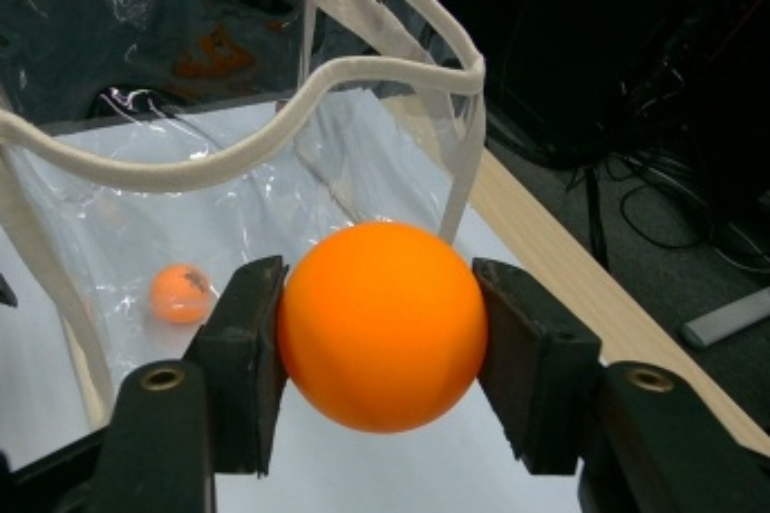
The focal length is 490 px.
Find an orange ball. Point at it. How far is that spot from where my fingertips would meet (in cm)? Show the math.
Where the fingertips would meet: at (375, 296), depth ≈ 11.2 cm
Orange ball: at (182, 296), depth ≈ 31.8 cm
Forward = object depth - fingertip depth = 31.8 - 11.2 = 20.6 cm
Right of the fingertips ≈ -11.0 cm
Down from the fingertips ≈ 1.2 cm
Distance = sqrt(forward^2 + right^2 + down^2) = sqrt(20.6^2 + (-11.0)^2 + 1.2^2) = 23.4 cm
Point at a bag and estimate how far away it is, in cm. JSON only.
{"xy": [189, 131], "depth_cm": 45.1}
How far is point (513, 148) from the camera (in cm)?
159.6
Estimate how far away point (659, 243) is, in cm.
143.4
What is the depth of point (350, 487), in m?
0.289
